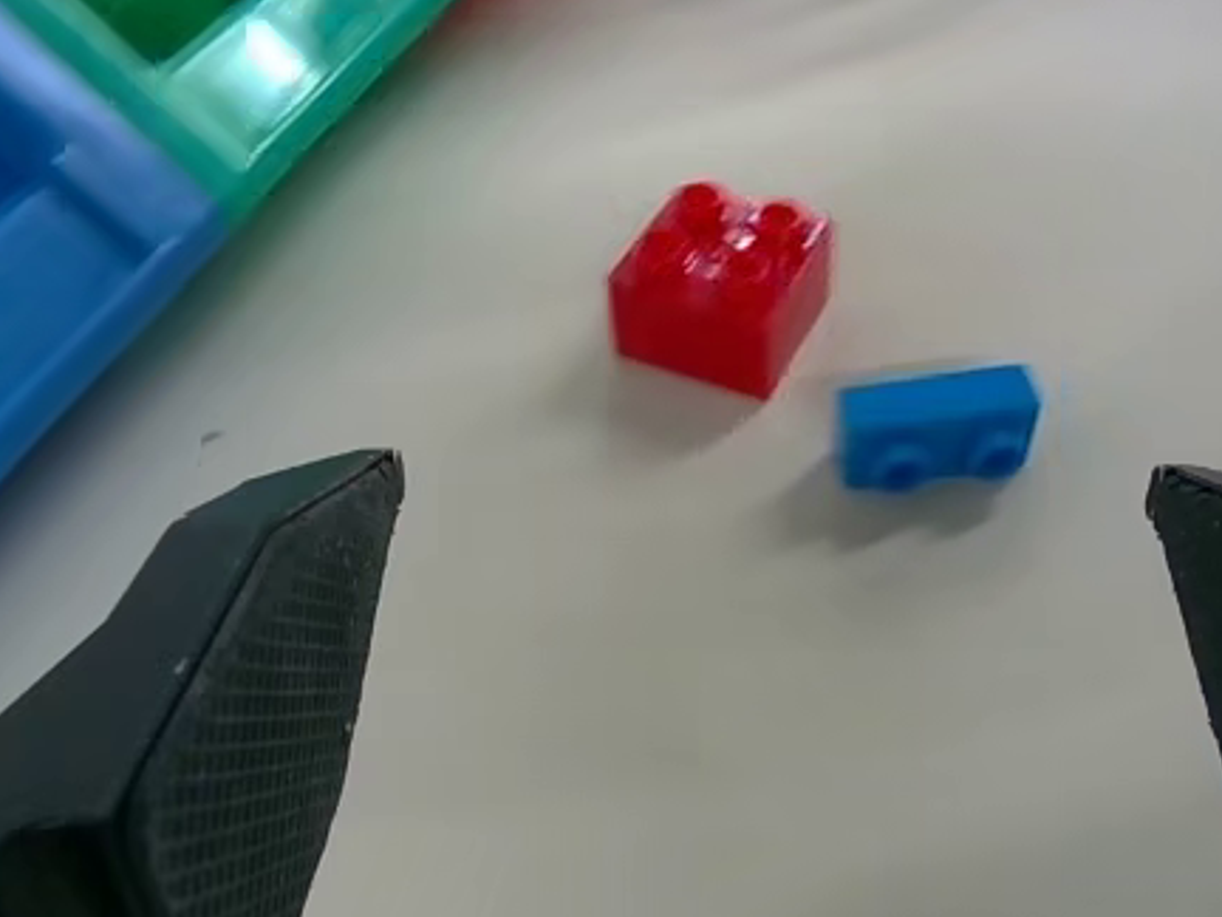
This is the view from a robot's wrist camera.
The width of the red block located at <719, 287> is 3.8cm.
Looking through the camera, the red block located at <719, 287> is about 19.5cm away.
